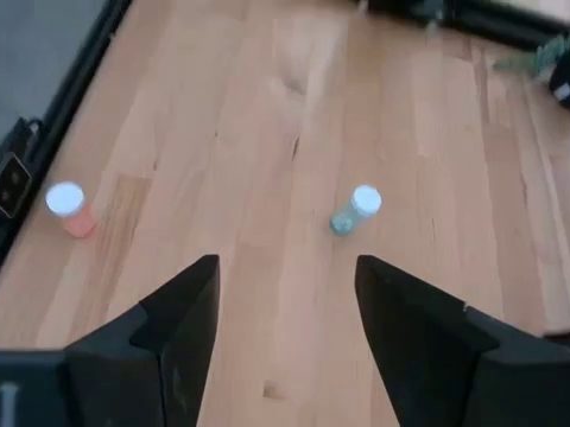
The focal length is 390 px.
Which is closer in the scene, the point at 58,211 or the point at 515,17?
the point at 58,211

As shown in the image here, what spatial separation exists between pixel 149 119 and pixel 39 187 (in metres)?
0.129

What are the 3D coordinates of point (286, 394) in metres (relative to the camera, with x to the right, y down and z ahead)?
(0.001, 0.151, 0.321)

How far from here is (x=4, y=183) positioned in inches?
11.45

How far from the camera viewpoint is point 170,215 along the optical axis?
36.2 centimetres

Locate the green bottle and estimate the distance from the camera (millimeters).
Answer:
[355, 208], 351 millimeters

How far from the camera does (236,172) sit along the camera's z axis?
0.400 metres

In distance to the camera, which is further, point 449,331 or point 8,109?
point 8,109

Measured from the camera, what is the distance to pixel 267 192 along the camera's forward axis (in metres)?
0.399

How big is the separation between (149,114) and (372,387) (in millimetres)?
348

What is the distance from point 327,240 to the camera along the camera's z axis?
393 millimetres

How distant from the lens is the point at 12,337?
0.286 metres

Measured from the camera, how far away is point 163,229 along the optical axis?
13.95 inches

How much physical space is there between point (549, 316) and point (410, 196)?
0.611 feet

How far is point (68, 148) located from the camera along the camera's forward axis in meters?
0.365

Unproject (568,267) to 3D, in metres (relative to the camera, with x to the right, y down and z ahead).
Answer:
(0.317, 0.061, 0.454)

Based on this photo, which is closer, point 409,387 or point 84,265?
point 409,387

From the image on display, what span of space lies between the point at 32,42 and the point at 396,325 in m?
1.529
